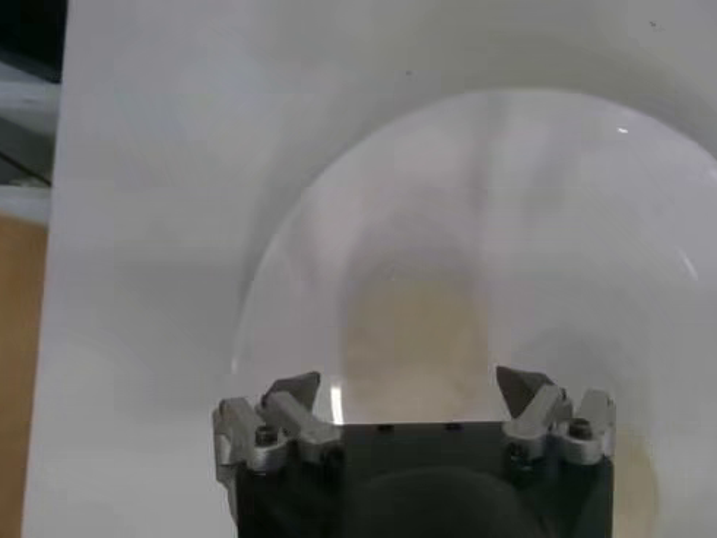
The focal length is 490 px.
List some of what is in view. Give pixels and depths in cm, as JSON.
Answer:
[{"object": "pale bun", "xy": [416, 344], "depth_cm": 27.1}, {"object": "plate", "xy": [688, 220], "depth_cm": 26.4}]

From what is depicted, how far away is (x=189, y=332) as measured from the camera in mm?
284

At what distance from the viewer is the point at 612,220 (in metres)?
0.270

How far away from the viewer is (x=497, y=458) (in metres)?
0.139

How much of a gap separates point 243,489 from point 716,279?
10.91 inches

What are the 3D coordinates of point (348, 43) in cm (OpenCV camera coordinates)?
(-0.5, -13.4, 29.0)

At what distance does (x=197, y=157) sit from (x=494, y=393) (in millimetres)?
218

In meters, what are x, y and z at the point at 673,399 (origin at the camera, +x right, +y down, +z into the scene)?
(0.183, 0.076, 0.263)

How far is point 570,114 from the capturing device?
264 mm

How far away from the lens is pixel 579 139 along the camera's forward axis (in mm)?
266

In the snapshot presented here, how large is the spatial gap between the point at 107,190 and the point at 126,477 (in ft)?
0.533

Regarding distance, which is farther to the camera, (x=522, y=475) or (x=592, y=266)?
(x=592, y=266)

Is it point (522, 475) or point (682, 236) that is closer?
point (522, 475)

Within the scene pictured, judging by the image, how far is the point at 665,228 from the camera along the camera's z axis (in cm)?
26.7

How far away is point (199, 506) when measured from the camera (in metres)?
0.277

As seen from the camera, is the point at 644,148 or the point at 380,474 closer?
the point at 380,474

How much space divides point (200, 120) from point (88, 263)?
104mm

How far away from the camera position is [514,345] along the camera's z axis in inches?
10.64
